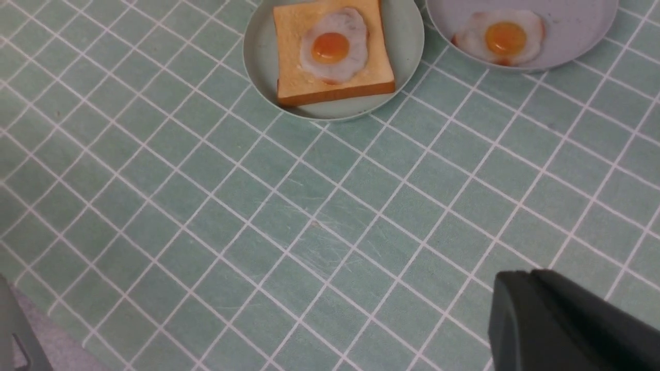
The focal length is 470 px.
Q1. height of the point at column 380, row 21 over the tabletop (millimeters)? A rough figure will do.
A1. About 20 millimeters

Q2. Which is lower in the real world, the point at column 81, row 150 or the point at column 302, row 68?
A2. The point at column 81, row 150

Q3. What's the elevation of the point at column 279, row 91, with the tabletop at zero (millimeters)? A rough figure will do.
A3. About 21 millimeters

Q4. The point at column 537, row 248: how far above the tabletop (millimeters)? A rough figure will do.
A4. About 0 millimeters

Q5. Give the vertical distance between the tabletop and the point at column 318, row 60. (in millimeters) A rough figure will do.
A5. About 26 millimeters

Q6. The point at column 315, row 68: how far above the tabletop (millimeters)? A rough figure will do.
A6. About 24 millimeters

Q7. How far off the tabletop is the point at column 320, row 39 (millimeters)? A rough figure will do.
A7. About 28 millimeters

